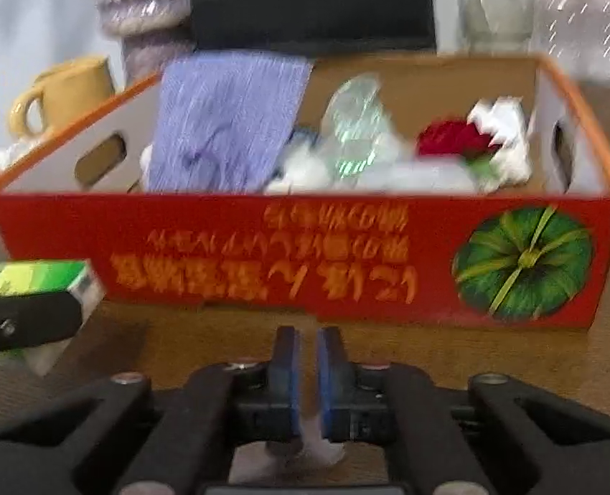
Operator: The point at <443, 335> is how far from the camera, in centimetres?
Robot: ~23.4 cm
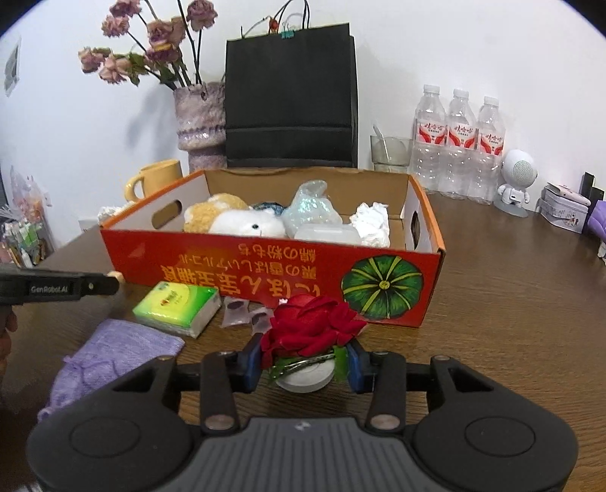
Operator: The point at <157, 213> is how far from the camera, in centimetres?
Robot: ~33.6 cm
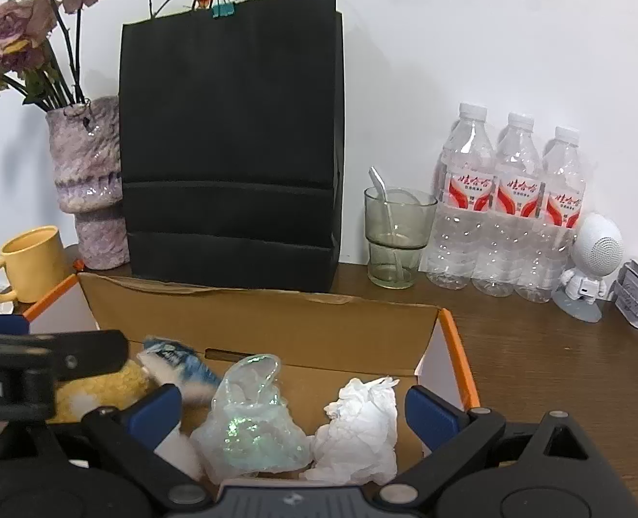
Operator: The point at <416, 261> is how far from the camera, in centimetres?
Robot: ~41.6 cm
